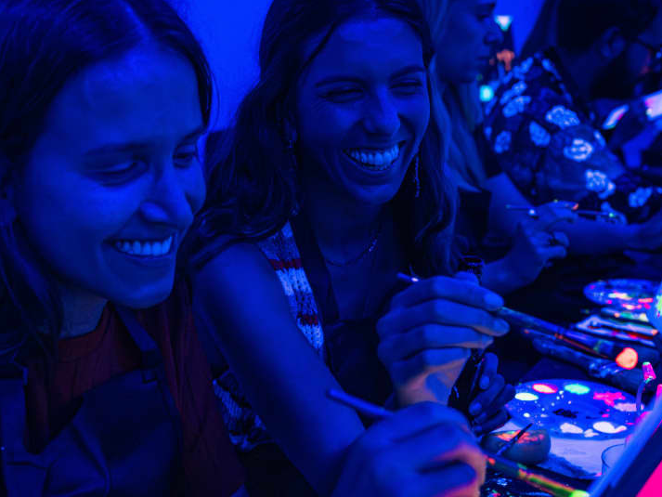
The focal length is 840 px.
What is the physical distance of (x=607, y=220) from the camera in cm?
247

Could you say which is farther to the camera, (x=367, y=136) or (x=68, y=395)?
(x=367, y=136)

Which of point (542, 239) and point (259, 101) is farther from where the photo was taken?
point (542, 239)

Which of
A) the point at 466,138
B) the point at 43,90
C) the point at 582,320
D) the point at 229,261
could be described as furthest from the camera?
the point at 466,138

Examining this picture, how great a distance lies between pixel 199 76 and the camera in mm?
947

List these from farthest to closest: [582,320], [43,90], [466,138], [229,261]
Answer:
[466,138]
[582,320]
[229,261]
[43,90]

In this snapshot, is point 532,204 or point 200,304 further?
point 532,204

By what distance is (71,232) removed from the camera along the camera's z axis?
819 millimetres

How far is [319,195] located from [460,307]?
0.51 m

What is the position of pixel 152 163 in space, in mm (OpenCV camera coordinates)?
(-182, -86, 845)

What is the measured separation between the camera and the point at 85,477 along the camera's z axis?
2.84ft

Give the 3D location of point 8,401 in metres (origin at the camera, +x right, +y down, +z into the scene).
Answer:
(-0.32, 0.15, 0.82)

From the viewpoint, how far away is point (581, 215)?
8.22 ft

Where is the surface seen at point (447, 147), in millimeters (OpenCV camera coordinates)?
(302, -262, 2173)

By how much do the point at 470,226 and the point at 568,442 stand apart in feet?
3.50

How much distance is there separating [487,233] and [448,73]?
1.58ft

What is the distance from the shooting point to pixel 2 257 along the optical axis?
0.84 m

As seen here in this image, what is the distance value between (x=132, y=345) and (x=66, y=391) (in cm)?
11

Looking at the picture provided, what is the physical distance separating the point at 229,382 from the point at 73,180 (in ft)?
1.99

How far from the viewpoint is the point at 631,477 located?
529mm

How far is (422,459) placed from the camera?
0.68 m

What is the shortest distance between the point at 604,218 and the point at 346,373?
137 cm

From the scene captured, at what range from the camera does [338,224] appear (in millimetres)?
1452
